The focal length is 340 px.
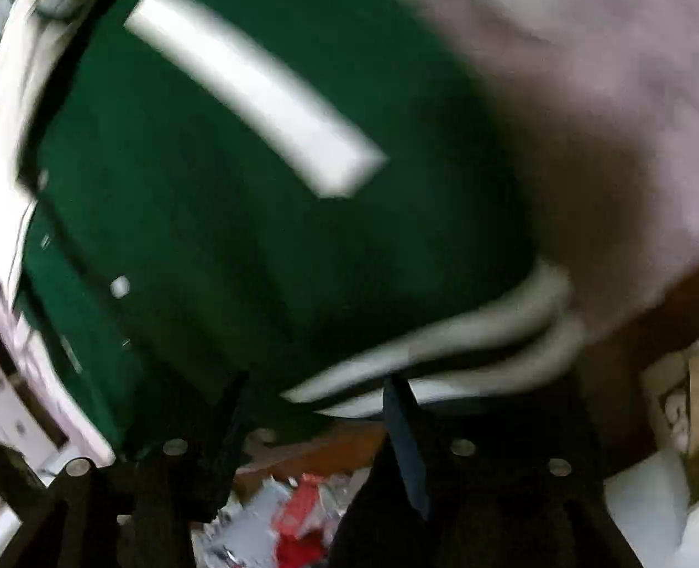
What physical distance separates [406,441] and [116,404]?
33.5 centimetres

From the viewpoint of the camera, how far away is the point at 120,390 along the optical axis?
0.890 feet

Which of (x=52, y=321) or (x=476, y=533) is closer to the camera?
(x=476, y=533)

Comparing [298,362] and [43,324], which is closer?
[298,362]

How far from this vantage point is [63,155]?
183 mm

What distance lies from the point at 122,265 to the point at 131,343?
74mm

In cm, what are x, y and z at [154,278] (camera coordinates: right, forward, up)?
(-12.9, 20.1, 0.5)

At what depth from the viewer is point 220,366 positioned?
0.22 meters

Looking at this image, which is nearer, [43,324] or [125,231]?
[125,231]

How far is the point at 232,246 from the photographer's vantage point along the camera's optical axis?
0.17m

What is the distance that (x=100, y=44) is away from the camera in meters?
0.14

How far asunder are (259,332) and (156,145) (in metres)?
0.13

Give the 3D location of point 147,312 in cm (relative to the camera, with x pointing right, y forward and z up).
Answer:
(-14.6, 21.8, -2.0)

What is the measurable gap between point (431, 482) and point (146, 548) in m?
0.06

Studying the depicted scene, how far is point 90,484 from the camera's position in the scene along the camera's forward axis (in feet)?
0.18

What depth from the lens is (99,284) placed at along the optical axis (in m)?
0.23

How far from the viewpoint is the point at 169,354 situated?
23.1 cm
